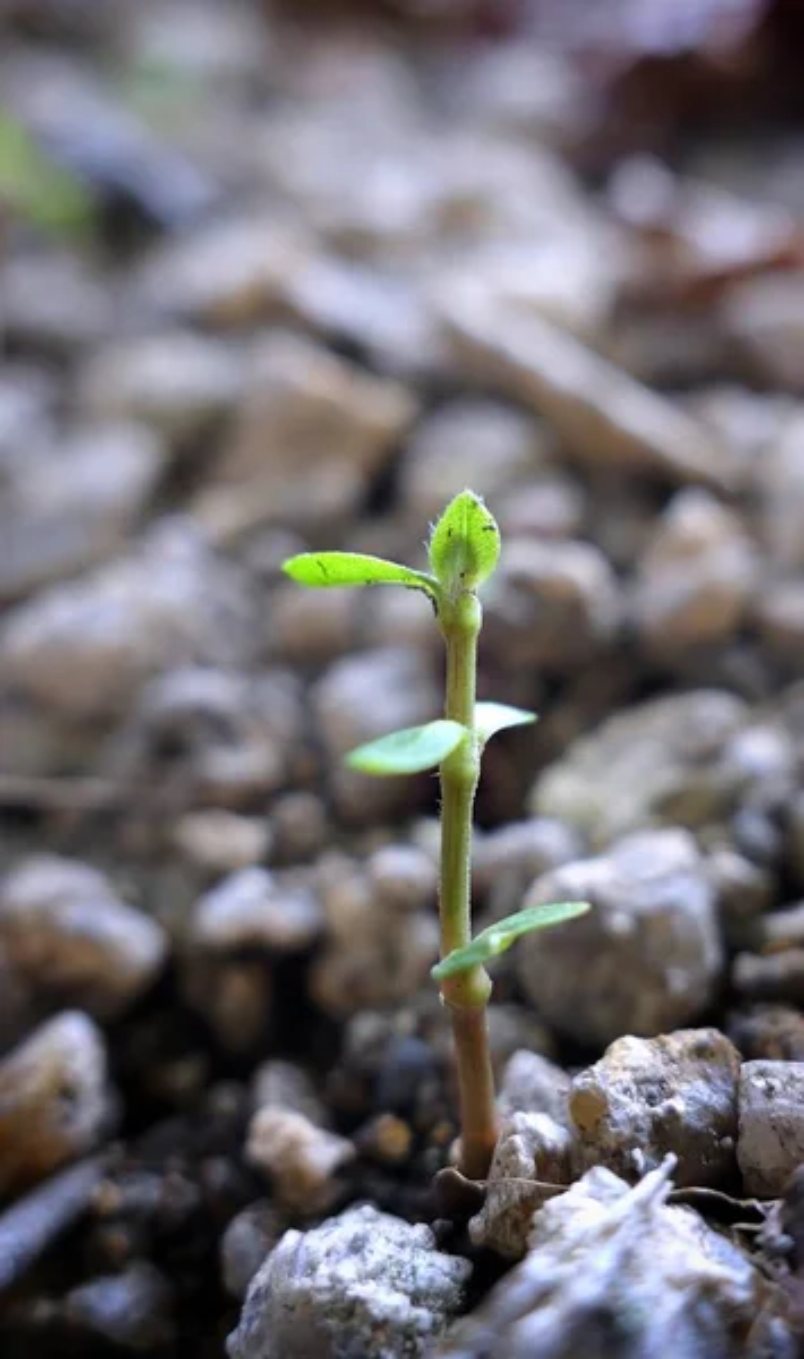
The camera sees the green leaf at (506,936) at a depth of 12.8 centimetres.
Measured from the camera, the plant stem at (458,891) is 13.4 centimetres away.
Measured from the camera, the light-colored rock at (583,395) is 22.9 centimetres away.
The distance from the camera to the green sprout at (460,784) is 13.3 centimetres.
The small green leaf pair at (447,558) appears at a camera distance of 13.3 centimetres.
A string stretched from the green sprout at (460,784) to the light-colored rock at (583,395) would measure 10.7 centimetres.
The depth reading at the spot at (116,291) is 29.6 centimetres.
